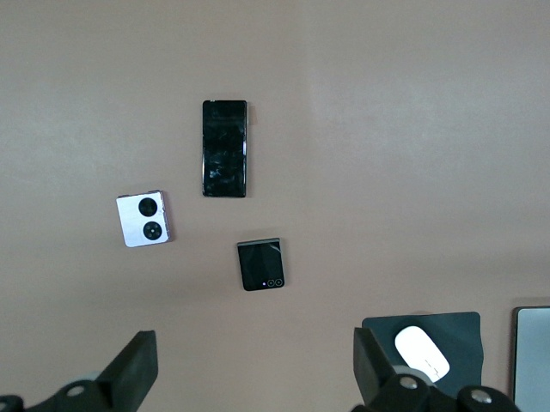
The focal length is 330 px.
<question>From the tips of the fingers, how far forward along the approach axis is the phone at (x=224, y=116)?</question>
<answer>15.4 in</answer>
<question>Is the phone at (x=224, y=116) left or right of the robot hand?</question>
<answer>left</answer>
